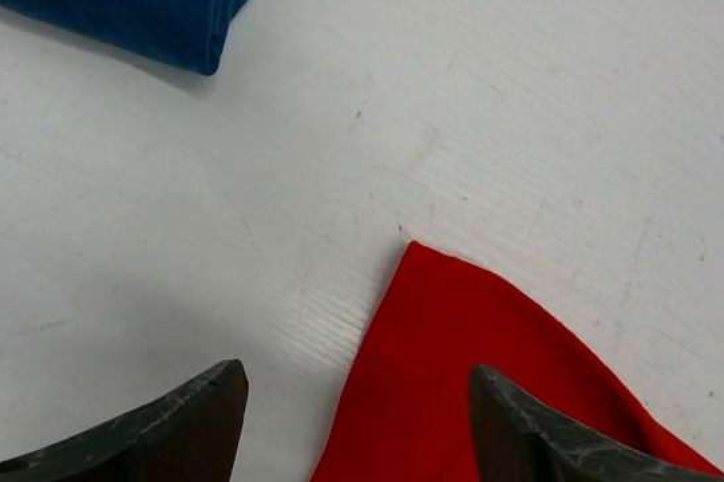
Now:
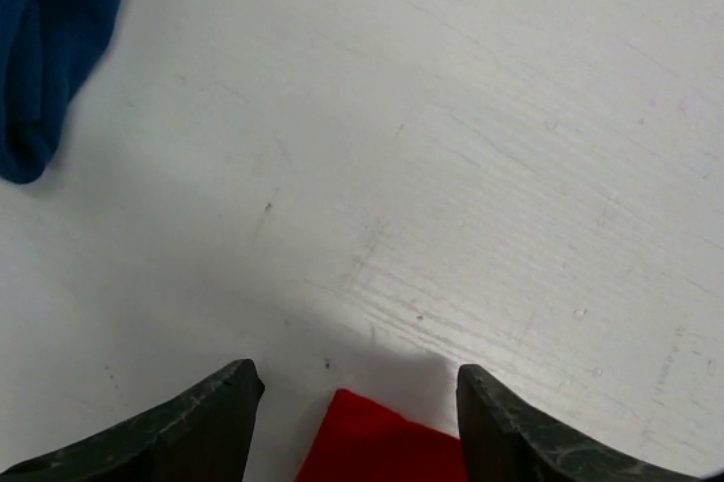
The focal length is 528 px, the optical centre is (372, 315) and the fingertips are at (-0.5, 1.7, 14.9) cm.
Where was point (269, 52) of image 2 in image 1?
[360, 8]
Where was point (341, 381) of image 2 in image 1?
[412, 238]
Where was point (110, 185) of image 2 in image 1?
[248, 92]
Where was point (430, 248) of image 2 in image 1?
[471, 150]
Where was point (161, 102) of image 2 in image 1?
[285, 37]
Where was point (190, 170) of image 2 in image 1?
[304, 85]
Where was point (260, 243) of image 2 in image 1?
[352, 139]
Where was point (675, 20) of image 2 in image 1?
[638, 3]
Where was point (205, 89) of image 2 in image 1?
[315, 29]
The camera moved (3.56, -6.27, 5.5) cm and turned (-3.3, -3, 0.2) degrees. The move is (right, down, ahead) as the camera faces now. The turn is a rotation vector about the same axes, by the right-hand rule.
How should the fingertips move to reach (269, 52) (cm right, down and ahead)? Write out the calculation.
Same point in image 1: (360, 8)
Lens distortion: small
Corrected for the turn = (360, 8) rotated by (3.3, 3, -0.2) degrees = (387, -34)
Shift in x = 387 - 269 = 118 px
Pixels from centre = 387 - 372 = 15 px
Depth = (focal length * move right - pixels from centre * move ahead) / shift = (528 * 3.56 - 15 * 5.5) / 118 = (1879.68 - 82.5) / 118 = 1797.18 / 118 = 15.2 cm
Right of the camera = (x - centre x) * depth / focal length = (269 - 372) * 15.2 / 528 = -3.0 cm
Down from the camera = (y - centre y) * depth / focal length = (52 - 315) * 15.2 / 528 = -7.6 cm
Offset = (right, down, depth) - fingertips = (-3.0, -7.6, 15.2) - (-0.5, 1.7, 14.9) = (-2.5, -9.3, 0.3) cm
Is that point where the fingertips would close? no
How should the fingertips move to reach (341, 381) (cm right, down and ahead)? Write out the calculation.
Same point in image 1: (412, 238)
Lens distortion: small
Corrected for the turn = (412, 238) rotated by (3.3, 3, -0.2) degrees = (440, 206)
Shift in y = 206 - 381 = -175 px
Pixels from centre = 206 - 315 = -109 px
Depth = (focal length * move down - pixels from centre * move ahead) / shift = (528 * (-6.27) - (-109) * 5.5) / (-175) = (-3310.56 - (-599.5)) / (-175) = -2711.06 / (-175) = 15.5 cm
Right of the camera = (x - centre x) * depth / focal length = (341 - 372) * 15.5 / 528 = -0.9 cm
Down from the camera = (y - centre y) * depth / focal length = (381 - 315) * 15.5 / 528 = 1.9 cm
Offset = (right, down, depth) - fingertips = (-0.9, 1.9, 15.5) - (-0.5, 1.7, 14.9) = (-0.4, 0.2, 0.6) cm
Is that point where the fingertips would close? yes
